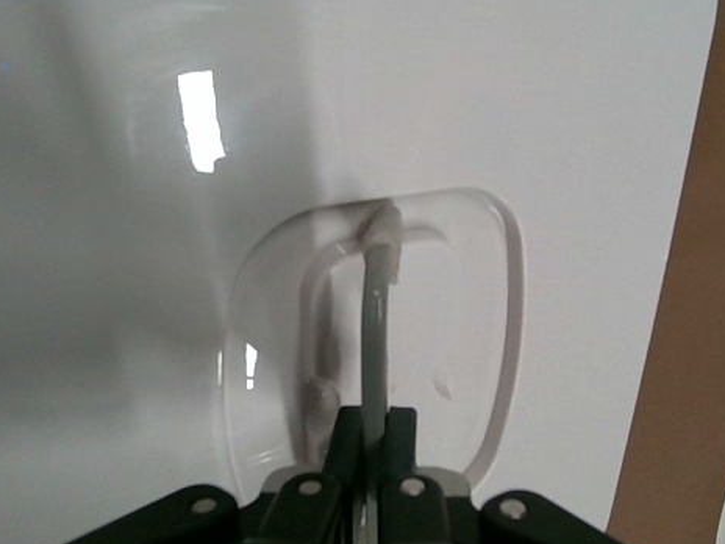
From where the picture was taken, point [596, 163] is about 21.3 centimetres away.
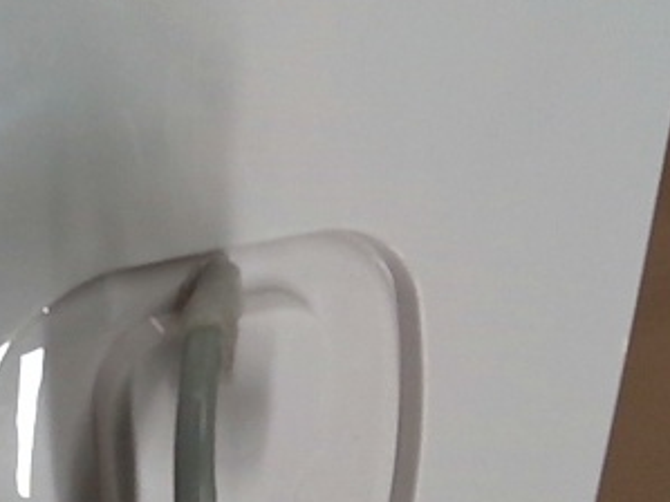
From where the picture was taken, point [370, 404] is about 19.8 centimetres away.
